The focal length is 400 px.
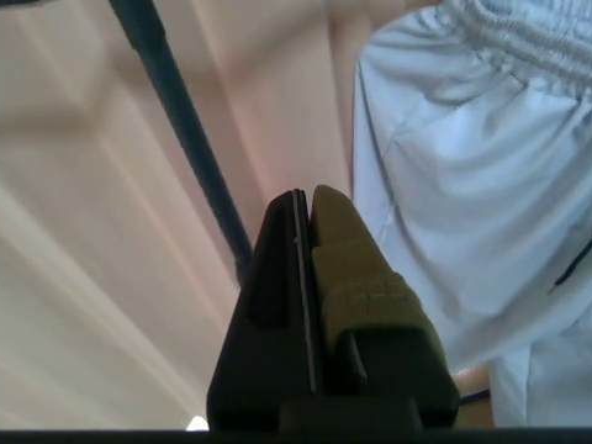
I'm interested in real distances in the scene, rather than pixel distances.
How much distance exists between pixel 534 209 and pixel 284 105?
0.956 ft

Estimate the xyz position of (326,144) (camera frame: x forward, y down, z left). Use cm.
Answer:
(52.5, -10.0, -3.6)

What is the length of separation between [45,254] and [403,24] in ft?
1.712

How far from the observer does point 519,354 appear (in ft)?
1.956

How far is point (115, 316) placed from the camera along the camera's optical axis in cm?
66.1

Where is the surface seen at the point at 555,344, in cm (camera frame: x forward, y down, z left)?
(53.5, 15.8, -33.1)

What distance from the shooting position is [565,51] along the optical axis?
0.298 metres

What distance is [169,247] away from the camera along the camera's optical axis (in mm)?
647

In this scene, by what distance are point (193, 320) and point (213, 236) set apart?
26.0cm

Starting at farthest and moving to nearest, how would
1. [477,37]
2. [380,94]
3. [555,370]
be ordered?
[555,370] → [380,94] → [477,37]

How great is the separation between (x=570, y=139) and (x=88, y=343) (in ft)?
2.682

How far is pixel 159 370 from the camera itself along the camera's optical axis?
86.2 cm

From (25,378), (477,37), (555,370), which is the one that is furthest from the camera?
(25,378)

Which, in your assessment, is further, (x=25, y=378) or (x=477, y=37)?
(x=25, y=378)

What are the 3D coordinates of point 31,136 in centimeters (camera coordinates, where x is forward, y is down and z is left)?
(43.4, -9.6, 29.6)

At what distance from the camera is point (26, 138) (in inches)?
16.98

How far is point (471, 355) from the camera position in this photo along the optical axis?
61.3 centimetres

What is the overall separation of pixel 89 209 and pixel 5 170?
10.8 centimetres

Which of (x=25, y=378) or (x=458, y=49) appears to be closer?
(x=458, y=49)

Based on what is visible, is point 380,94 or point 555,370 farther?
point 555,370

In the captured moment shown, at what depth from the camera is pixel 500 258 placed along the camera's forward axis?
457 mm

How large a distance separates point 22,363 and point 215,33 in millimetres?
703

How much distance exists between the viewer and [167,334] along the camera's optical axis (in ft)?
2.415
